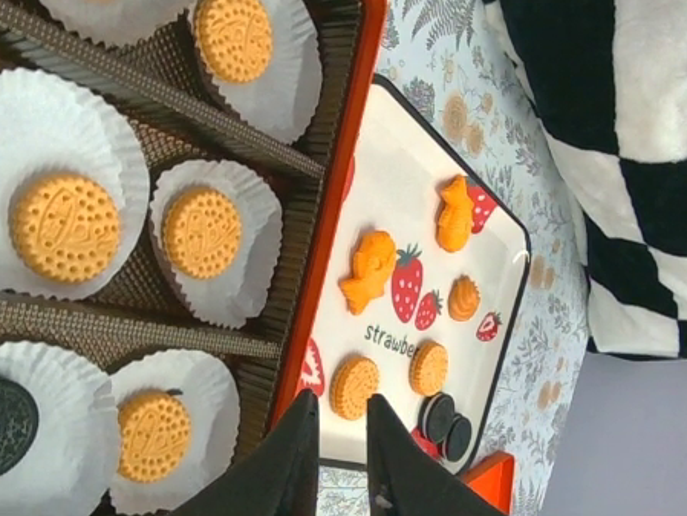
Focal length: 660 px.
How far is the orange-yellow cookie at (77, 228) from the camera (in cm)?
28.5
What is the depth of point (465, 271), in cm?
61.8
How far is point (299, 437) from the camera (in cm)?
11.2
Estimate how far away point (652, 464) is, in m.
0.925
